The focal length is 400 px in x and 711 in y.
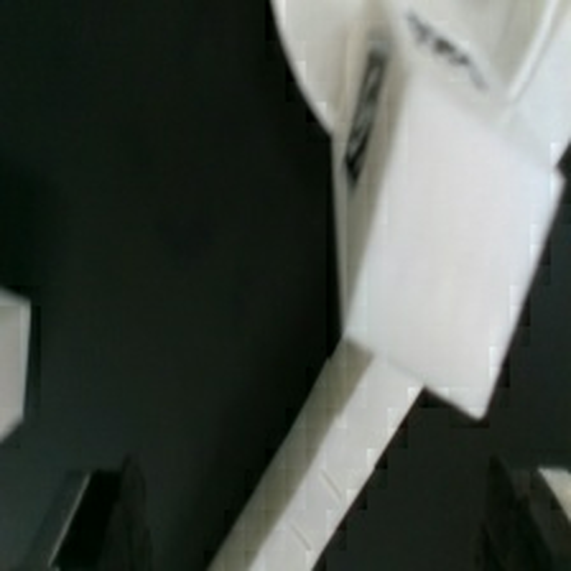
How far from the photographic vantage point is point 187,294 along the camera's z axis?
0.605 ft

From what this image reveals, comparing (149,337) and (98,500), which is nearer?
(98,500)

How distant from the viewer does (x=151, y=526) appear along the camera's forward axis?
209 millimetres

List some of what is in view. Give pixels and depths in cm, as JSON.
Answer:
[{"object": "blurred leg", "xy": [447, 256], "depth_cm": 8.6}]

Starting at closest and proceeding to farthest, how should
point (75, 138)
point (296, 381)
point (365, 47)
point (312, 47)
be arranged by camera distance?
point (365, 47) → point (312, 47) → point (75, 138) → point (296, 381)

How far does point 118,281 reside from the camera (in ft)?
0.599

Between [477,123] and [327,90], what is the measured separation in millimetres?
69

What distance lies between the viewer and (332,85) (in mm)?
147

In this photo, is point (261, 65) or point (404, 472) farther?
point (404, 472)

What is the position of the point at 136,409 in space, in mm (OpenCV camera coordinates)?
(-74, 35, 195)

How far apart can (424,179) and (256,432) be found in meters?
0.136

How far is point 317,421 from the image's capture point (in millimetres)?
177

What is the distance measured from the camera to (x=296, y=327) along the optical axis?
188mm

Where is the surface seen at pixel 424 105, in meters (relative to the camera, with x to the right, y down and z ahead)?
(0.027, -0.020, 0.080)

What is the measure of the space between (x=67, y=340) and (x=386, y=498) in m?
0.161

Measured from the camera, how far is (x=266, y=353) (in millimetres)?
191

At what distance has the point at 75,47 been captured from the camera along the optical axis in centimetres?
16.3

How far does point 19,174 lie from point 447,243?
173 mm
